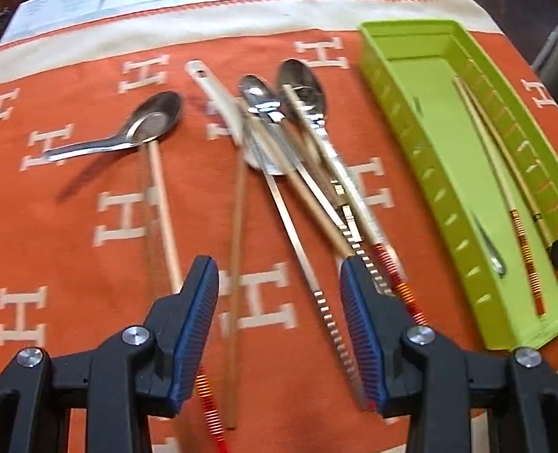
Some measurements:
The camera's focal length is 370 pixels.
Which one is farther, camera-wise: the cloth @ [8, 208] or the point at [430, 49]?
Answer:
the point at [430, 49]
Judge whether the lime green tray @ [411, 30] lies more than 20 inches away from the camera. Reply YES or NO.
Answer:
NO
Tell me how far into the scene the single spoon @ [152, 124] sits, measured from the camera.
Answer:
11.1 inches
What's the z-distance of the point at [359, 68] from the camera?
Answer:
12.8 inches
